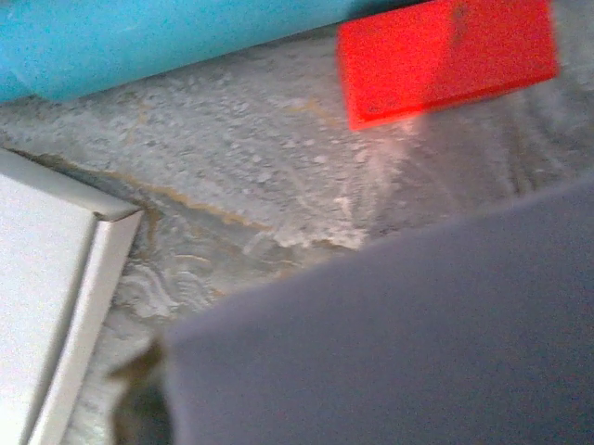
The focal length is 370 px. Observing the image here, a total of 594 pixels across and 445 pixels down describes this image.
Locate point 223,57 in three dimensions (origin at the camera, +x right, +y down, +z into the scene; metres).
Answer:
(-0.029, -0.062, 0.136)

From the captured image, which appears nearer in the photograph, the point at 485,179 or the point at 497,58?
the point at 497,58

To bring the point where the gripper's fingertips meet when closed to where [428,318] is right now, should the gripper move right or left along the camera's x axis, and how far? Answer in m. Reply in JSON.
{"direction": "right", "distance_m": 0.046}

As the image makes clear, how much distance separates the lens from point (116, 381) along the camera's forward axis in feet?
0.523

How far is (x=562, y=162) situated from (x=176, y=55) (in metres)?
0.145

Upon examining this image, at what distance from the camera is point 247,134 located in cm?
14.0

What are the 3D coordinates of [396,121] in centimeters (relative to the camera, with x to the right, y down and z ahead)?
(3.6, -3.8, 13.7)

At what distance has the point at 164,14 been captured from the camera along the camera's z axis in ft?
0.350

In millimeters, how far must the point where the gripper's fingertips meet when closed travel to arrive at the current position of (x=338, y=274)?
60

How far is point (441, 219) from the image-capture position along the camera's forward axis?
14.3 centimetres

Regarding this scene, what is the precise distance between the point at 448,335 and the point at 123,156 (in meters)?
0.141

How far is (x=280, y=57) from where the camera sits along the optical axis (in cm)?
13.5

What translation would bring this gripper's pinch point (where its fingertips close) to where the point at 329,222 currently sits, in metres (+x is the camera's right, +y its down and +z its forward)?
(0.010, -0.035, 0.052)

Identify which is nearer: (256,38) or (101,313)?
(256,38)

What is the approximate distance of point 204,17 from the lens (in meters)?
0.107

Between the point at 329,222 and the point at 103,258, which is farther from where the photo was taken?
the point at 329,222

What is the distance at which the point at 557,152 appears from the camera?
137mm

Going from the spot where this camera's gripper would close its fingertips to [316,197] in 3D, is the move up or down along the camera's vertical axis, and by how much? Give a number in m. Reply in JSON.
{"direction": "up", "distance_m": 0.045}

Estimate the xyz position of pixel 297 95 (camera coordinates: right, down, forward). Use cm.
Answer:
(-0.2, -4.8, 13.7)

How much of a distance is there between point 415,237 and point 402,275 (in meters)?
0.016

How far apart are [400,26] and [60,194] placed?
4.61 inches

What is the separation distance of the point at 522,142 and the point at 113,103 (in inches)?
6.19

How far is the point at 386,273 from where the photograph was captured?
145 mm

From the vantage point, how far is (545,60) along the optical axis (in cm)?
10.4

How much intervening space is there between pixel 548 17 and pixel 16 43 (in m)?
0.158
